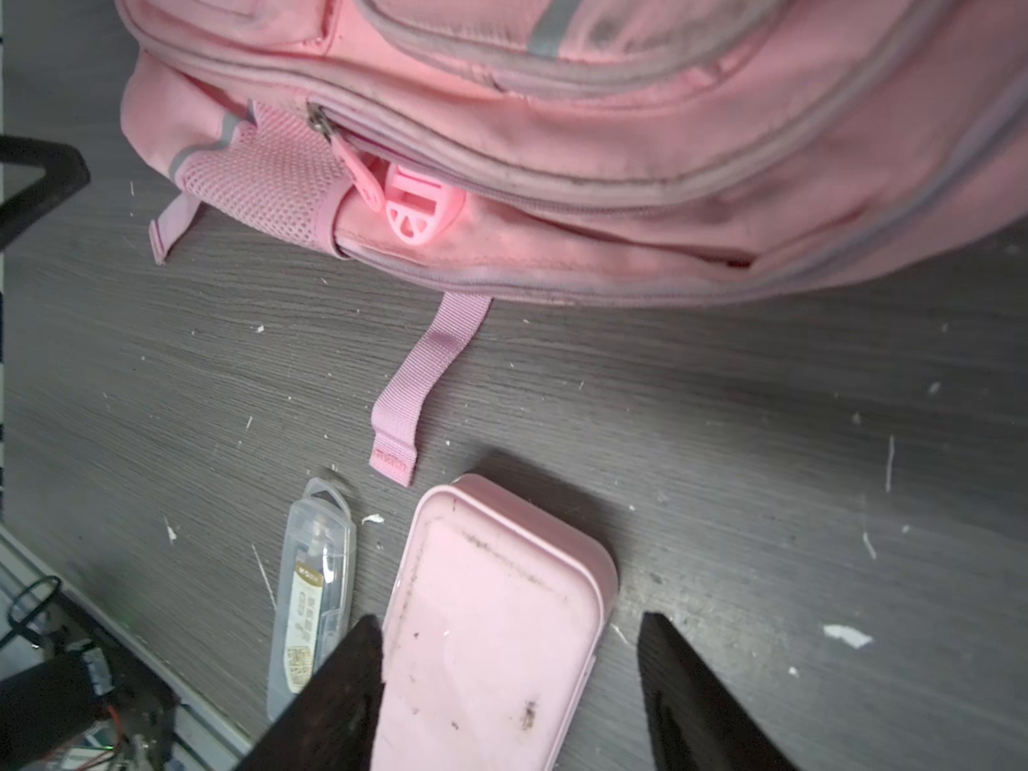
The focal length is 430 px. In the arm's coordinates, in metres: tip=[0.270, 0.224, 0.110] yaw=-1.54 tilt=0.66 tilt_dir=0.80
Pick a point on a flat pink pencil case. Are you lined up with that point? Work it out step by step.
Flat pink pencil case: pixel (491, 635)
Where the gripper would land if lowered straight down: (621, 514)
Error right in the picture ≈ -0.043 m
Error up in the picture ≈ -0.043 m
Picture right, in the arm's axes = (cos(yaw), sin(yaw)) = (cos(-1.54), sin(-1.54)) = (0.031, -1.000)
Picture up, in the arm's axes = (-sin(yaw), cos(yaw)) = (1.000, 0.031)
Move = error right * picture right + error up * picture up = -0.043 * (0.031, -1.000) + (-0.043) * (1.000, 0.031) = (-0.044, 0.042) m
New position = tip + move = (0.270, 0.224) + (-0.044, 0.042) = (0.226, 0.266) m
Length of the move = sqrt((-0.044)^2 + 0.042^2) = 0.061 m
Lined up (within 0.02 m)? 0.061 >= 0.02, so no
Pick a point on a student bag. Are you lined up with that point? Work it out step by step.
Student bag: pixel (658, 133)
Where the gripper would land if lowered straight down: (621, 514)
Error right in the picture ≈ 0.023 m
Error up in the picture ≈ 0.119 m
Picture right, in the arm's axes = (cos(yaw), sin(yaw)) = (cos(-1.54), sin(-1.54)) = (0.031, -1.000)
Picture up, in the arm's axes = (-sin(yaw), cos(yaw)) = (1.000, 0.031)
Move = error right * picture right + error up * picture up = 0.023 * (0.031, -1.000) + 0.119 * (1.000, 0.031) = (0.120, -0.019) m
New position = tip + move = (0.270, 0.224) + (0.120, -0.019) = (0.390, 0.205) m
Length of the move = sqrt(0.120^2 + (-0.019)^2) = 0.121 m
Lined up (within 0.02 m)? 0.121 >= 0.02, so no
